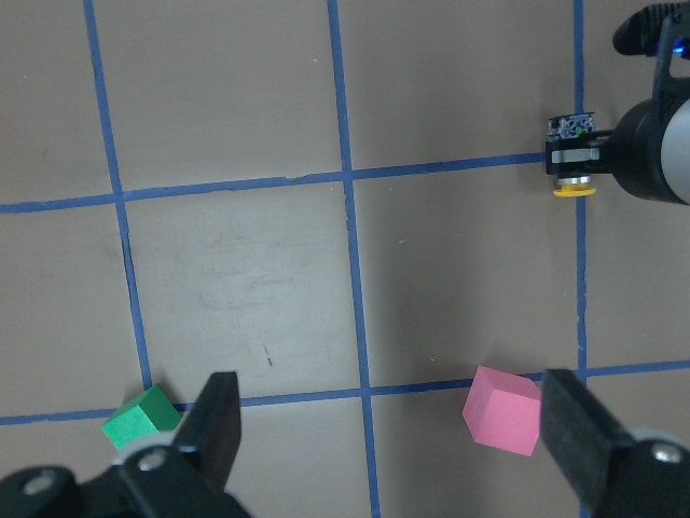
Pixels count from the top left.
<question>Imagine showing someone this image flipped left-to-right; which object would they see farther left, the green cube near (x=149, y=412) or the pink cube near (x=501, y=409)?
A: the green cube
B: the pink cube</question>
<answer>B</answer>
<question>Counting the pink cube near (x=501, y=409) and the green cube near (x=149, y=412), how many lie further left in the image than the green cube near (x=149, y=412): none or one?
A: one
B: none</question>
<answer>B</answer>
